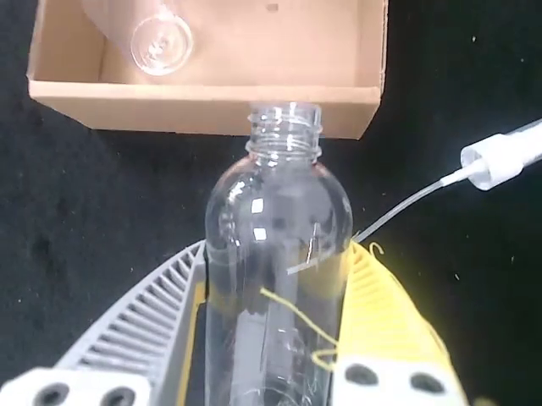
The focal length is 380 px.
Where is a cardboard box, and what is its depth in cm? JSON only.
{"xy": [315, 51], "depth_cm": 22.3}
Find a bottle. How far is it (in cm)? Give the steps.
Pixel: (279, 213)
Edge pixels: (207, 254), (345, 254)
Apparent size = 345 - 207 = 138 px
Actual size ≈ 4.0 cm
Depth = focal length · actual size / apparent size = 380 · 4.0 / 138 = 11.0 cm
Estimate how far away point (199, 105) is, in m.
0.174
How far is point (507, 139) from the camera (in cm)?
18.7
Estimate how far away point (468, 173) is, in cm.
19.5
